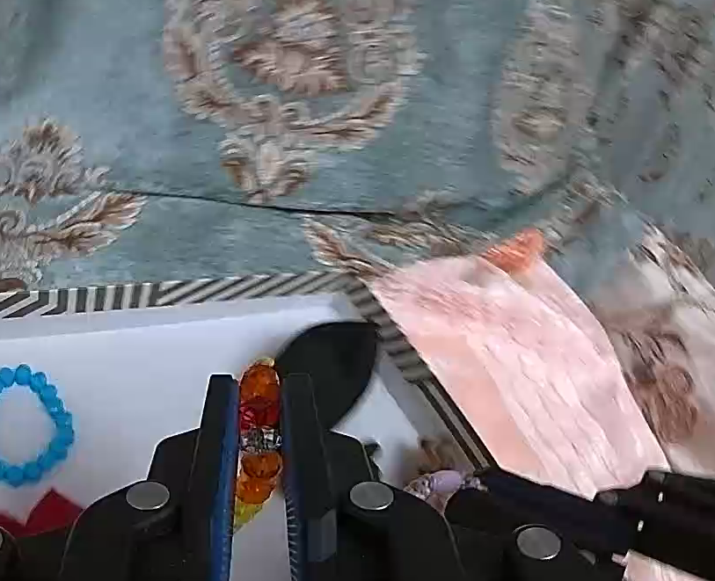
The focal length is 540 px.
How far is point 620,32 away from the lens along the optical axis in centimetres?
79.3

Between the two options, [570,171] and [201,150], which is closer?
[201,150]

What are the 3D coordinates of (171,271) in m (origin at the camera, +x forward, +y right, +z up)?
(0.355, -0.127, 0.013)

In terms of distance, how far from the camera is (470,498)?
0.533 ft

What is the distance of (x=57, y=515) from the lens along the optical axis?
188 millimetres

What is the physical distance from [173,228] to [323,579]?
330mm

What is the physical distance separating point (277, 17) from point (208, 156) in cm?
11.9

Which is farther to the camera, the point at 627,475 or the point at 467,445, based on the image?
the point at 627,475

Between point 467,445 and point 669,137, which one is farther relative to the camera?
point 669,137

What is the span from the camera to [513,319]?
1.522 feet

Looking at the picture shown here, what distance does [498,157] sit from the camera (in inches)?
20.87

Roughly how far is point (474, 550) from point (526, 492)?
0.091 m

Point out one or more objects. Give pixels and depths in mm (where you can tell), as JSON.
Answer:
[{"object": "orange beaded bracelet", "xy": [260, 436]}, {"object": "blue bead ring", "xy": [21, 424]}, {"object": "striped box", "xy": [105, 297], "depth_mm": 279}]

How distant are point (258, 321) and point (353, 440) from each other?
10.21 inches

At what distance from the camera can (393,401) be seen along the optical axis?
1.186 feet

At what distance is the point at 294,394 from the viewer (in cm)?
11.7

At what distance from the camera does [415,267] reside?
1.468ft

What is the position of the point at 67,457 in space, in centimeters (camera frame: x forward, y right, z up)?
(22.9, -13.9, -8.6)
